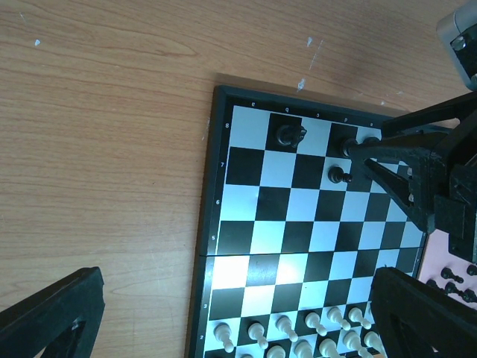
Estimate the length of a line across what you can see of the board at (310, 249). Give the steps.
Physical span ≈ 24.3 cm
Endpoints: (300, 341), (326, 105)
Span in the image = sqrt((326 - 300)^2 + (341 - 105)^2) = 237 px
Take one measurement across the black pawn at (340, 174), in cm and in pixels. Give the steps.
Physical span ≈ 2.1 cm
Endpoints: (328, 174), (350, 174)
Span in the image = 350 - 328 = 22 px
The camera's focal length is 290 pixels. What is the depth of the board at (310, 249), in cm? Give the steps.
Depth = focal length * physical span / span in the image = 290 * 24.3 / 237 = 29.7 cm
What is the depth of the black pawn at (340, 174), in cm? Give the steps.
Depth = focal length * physical span / span in the image = 290 * 2.1 / 22 = 27.7 cm
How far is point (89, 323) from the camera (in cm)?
8.7
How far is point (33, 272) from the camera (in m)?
0.221
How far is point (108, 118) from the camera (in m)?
0.218
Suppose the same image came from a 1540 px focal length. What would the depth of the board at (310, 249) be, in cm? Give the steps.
Depth = focal length * physical span / span in the image = 1540 * 24.3 / 237 = 157.9 cm
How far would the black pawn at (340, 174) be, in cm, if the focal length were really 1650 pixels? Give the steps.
Depth = focal length * physical span / span in the image = 1650 * 2.1 / 22 = 157.5 cm
